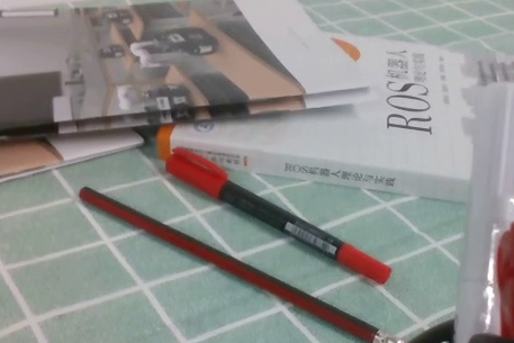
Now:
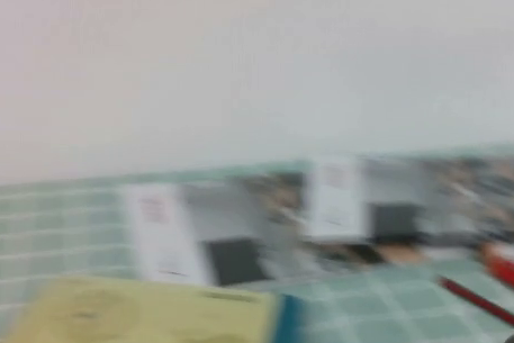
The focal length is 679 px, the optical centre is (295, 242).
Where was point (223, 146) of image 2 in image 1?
out of view
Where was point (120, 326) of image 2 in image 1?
out of view
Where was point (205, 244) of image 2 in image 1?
out of view
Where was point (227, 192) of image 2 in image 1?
out of view
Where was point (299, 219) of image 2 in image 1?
out of view
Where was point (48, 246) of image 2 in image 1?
out of view
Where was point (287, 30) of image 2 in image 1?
out of view
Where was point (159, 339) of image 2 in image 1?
out of view
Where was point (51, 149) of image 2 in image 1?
out of view
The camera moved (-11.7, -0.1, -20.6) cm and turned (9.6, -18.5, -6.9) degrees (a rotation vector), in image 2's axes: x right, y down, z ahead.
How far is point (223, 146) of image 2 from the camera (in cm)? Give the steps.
Same point in image 1: out of view, so can't triangulate
Estimated depth ≈ 79.2 cm
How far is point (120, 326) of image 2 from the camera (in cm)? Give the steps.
Same point in image 1: out of view, so can't triangulate
Estimated depth ≈ 49.5 cm
